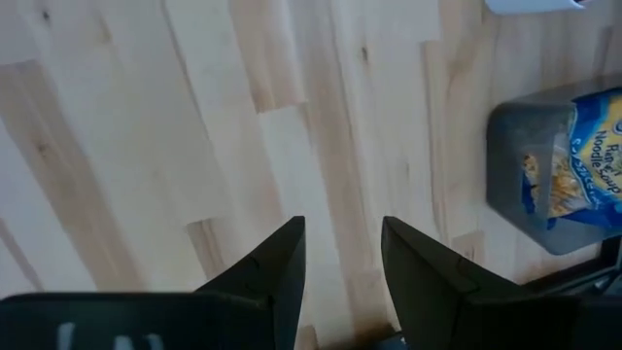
1. Tell me the gap between the fingertips and the grey bin at (549, 165). Measure in inches.
10.0 inches.
